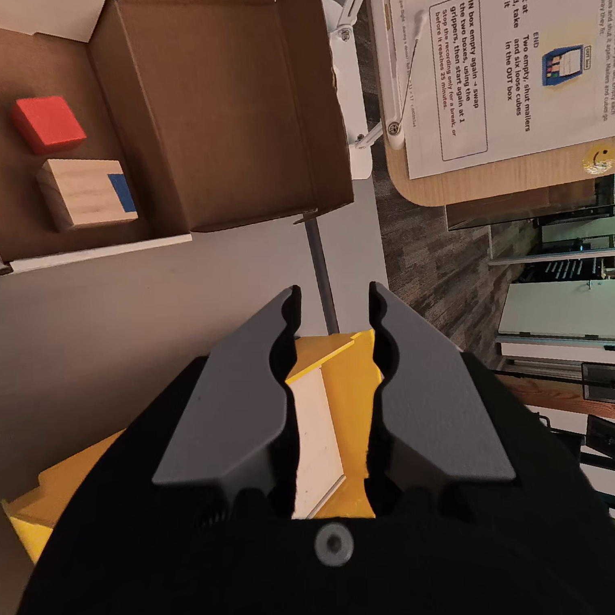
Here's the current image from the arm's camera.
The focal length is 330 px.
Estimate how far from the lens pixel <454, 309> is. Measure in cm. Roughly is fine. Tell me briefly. Relative to the camera, pixel <454, 309> sits at a depth of 276 centimeters.
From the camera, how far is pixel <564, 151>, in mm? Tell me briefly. Relative to the camera, pixel <564, 151> sits at a depth of 274 millimeters.
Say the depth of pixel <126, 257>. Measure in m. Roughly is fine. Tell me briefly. The camera sees pixel <126, 257> at a depth of 0.28 meters.
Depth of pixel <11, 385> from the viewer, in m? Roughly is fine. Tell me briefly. The depth of pixel <11, 385> is 0.23 meters.
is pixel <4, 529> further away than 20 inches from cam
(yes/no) no
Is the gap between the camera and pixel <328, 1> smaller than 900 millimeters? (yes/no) yes
